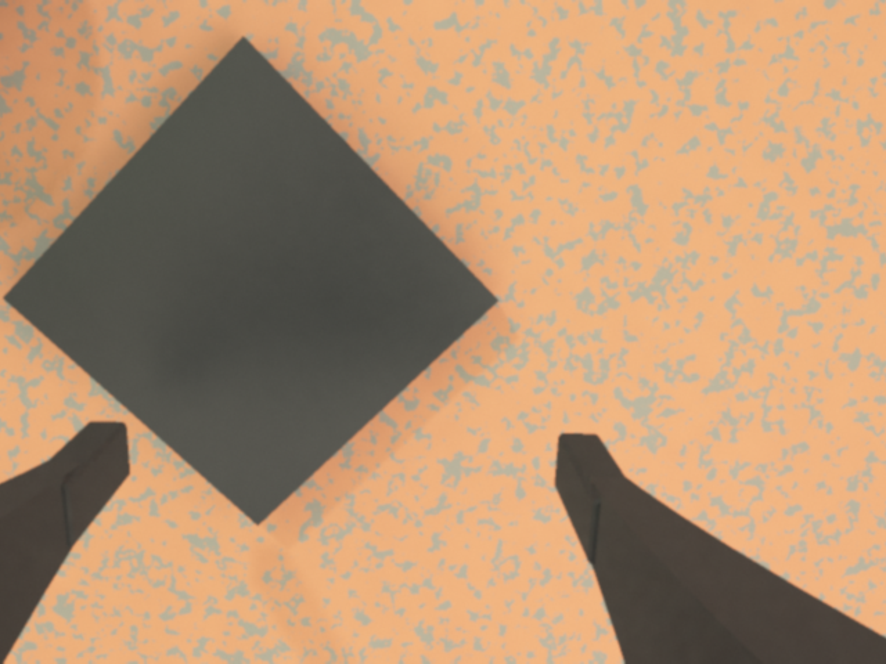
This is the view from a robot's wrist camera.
Measured from the camera, the tile at (251, 287) is 0.168 metres away.
To line up with the tile at (251, 287), the gripper must shift left.
With respect to the gripper tips, the lateral displacement of the spot at (384, 271) is 0.008 metres to the right.
In the photo, the spot at (647, 179) is found to the right of the gripper.
Straight-line range from the fingertips to the spot at (421, 410): 0.042 metres.
For the fingertips to be even with the spot at (647, 179), the arm must advance 0.041 metres.
